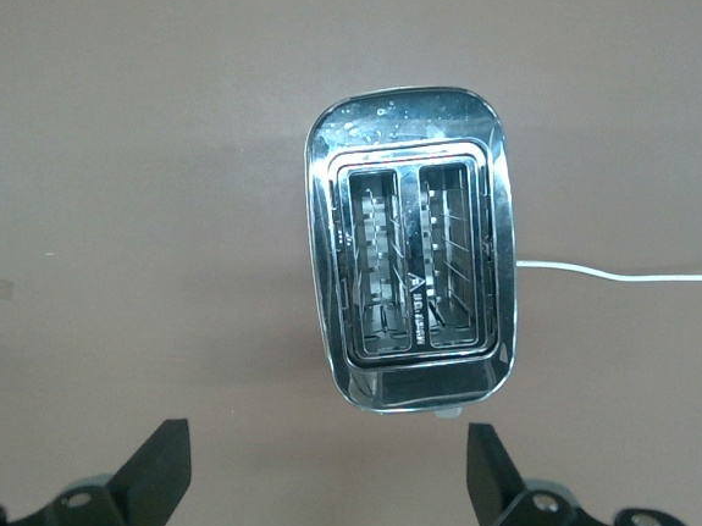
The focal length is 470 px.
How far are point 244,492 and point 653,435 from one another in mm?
513

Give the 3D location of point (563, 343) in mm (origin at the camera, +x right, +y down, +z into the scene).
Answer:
(253, 96, 554)

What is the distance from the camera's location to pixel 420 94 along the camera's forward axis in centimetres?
34.4

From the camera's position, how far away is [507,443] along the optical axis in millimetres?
575

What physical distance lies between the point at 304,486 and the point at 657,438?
1.450 ft

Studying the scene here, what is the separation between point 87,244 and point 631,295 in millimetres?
636

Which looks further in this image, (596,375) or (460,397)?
(596,375)

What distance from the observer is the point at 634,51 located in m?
0.503

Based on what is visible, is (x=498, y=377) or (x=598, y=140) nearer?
(x=498, y=377)

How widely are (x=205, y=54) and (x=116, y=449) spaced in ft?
1.576

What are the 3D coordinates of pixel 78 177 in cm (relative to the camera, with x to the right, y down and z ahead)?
(-30.6, -9.6, 53.6)

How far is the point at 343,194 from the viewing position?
0.353 meters

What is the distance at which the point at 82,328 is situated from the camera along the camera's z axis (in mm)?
563

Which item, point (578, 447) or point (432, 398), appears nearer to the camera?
point (432, 398)

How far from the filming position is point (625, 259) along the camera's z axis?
1.761 feet

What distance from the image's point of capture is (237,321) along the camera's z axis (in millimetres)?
558

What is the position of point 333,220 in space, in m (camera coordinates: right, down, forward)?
(-0.013, -0.032, 0.355)

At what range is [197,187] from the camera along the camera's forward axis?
1.756ft

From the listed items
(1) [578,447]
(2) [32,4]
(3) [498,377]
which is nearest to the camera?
(3) [498,377]

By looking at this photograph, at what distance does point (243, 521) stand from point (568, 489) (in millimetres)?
409

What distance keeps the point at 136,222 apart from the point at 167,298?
93mm

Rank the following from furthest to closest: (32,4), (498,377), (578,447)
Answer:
1. (578,447)
2. (32,4)
3. (498,377)

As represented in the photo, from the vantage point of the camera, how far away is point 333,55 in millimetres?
511
